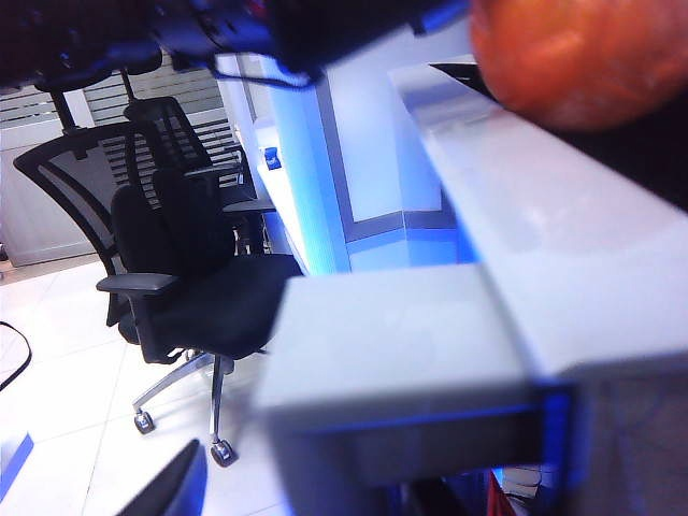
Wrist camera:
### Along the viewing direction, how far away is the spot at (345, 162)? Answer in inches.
22 inches

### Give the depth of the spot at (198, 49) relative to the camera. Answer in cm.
26 centimeters

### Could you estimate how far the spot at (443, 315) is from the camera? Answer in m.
0.07 meters

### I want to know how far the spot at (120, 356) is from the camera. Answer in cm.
203 centimeters

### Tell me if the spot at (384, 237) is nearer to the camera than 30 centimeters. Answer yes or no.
no

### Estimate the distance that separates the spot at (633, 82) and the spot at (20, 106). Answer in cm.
342 centimeters

